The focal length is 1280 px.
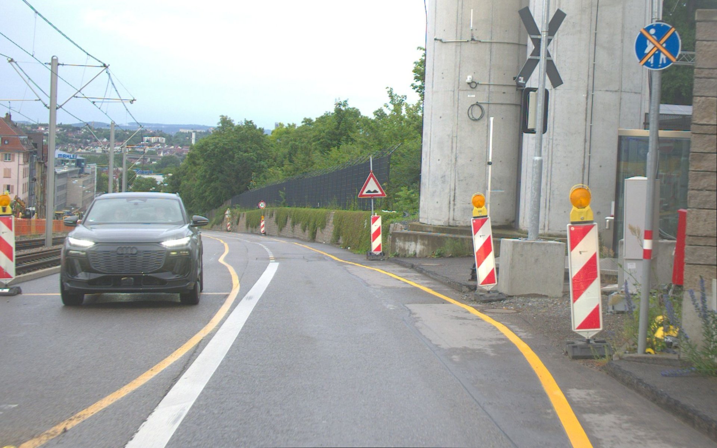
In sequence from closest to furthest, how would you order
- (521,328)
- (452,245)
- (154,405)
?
1. (154,405)
2. (521,328)
3. (452,245)

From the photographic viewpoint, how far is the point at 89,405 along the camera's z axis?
9.53 m

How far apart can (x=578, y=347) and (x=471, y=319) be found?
410 centimetres

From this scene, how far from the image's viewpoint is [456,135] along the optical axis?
117 ft

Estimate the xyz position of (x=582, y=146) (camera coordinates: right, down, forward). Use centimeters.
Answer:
(578, -185, 3270)

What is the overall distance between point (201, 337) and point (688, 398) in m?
6.20

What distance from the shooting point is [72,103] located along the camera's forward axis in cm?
5015

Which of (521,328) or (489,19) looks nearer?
(521,328)

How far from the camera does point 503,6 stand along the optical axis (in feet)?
116

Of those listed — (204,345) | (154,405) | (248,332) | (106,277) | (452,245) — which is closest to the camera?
(154,405)

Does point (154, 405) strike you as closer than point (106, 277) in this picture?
Yes

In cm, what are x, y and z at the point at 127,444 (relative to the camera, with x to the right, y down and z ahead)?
(-143, 140, 801)

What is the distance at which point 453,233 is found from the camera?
3464 cm

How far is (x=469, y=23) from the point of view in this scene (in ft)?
116

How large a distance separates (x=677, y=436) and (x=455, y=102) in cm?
2785

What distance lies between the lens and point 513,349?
13151 millimetres

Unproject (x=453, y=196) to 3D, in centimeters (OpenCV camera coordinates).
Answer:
(274, -63, 3588)

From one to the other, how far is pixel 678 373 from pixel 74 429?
204 inches

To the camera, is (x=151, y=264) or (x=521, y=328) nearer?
(x=521, y=328)

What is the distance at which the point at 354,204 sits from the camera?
6073 cm

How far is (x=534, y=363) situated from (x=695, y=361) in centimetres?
170

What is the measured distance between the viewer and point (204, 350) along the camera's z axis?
1290cm

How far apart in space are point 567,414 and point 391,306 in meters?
9.27
